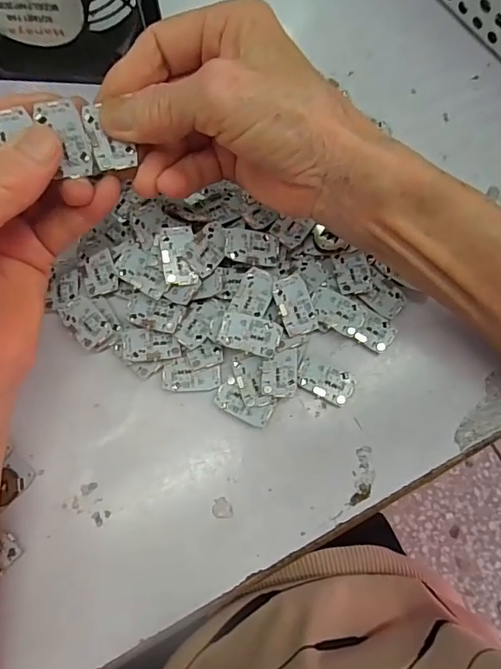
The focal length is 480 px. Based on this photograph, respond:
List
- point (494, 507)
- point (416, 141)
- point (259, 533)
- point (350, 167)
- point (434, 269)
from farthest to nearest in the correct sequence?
1. point (494, 507)
2. point (416, 141)
3. point (259, 533)
4. point (434, 269)
5. point (350, 167)

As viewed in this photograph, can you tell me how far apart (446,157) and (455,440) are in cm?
16.2

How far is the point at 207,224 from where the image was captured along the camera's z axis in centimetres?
24.9

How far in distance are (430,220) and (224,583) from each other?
0.190 meters

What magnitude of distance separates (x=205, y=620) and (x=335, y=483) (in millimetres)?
193

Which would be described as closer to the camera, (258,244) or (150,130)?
(150,130)

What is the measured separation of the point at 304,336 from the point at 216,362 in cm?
4.7

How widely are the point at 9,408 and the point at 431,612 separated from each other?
33.4 cm

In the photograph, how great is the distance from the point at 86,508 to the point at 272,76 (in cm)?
21.1

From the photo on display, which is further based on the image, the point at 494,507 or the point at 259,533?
the point at 494,507

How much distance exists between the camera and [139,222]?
0.254 meters

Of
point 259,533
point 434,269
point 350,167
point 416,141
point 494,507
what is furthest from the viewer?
point 494,507

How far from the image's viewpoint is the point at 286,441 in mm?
247

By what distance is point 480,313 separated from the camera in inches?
8.63

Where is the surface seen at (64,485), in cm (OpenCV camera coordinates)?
(-9.3, 7.6, 24.2)

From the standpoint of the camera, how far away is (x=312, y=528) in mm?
237

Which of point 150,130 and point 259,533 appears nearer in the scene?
point 150,130

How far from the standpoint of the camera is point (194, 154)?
0.753ft

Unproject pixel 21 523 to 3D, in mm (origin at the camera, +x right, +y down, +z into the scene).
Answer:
(-112, 93, 237)

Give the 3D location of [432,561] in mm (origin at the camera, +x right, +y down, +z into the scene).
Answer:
(369, 459, 980)

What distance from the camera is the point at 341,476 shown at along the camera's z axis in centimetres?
24.3

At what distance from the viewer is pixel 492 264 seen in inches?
7.94

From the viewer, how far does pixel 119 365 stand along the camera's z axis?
0.837 ft
